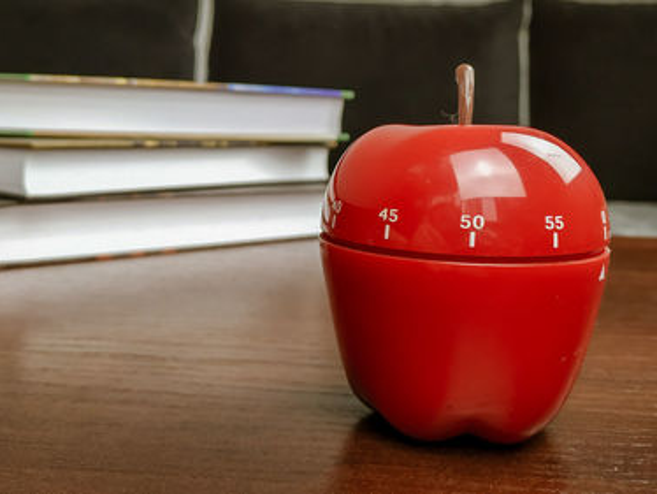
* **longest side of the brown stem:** 14 mm
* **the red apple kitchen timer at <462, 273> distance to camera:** 277 mm
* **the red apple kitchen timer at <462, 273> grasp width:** 63 mm
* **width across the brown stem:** 3 mm
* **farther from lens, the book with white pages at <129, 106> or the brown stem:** the book with white pages
